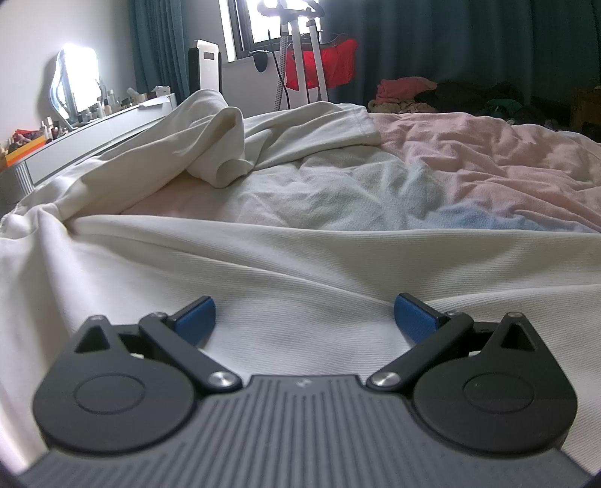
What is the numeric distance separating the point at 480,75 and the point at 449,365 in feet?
5.02

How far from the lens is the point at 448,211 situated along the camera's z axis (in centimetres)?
22.0

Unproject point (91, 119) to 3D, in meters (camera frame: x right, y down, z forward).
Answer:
(-1.235, -0.665, 1.149)

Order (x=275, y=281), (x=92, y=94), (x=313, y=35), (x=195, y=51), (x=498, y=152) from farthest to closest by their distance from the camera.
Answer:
(x=92, y=94) > (x=313, y=35) > (x=195, y=51) > (x=498, y=152) > (x=275, y=281)

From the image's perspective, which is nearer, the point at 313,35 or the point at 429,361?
the point at 429,361

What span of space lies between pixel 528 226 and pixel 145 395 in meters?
0.27

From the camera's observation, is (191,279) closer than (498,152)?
Yes

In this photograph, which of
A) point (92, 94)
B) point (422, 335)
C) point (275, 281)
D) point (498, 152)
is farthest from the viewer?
point (92, 94)

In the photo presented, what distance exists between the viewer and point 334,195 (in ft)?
0.83

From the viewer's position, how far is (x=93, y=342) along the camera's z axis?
0.07 meters

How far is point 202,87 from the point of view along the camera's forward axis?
869mm

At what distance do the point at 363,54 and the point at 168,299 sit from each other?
141.7 centimetres

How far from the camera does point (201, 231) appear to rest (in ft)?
0.61

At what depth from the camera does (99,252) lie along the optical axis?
180 millimetres

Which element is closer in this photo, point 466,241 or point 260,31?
point 466,241

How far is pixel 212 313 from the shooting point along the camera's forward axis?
0.12 m

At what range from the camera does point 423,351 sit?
0.07 meters

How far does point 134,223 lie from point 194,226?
5.8 centimetres

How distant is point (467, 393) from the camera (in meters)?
0.05

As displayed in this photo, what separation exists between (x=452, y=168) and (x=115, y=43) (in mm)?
2147

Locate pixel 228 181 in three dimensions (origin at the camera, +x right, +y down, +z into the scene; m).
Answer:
(-0.089, -0.062, 0.303)

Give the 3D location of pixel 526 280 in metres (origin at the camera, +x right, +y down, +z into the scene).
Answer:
(0.139, 0.028, 0.136)
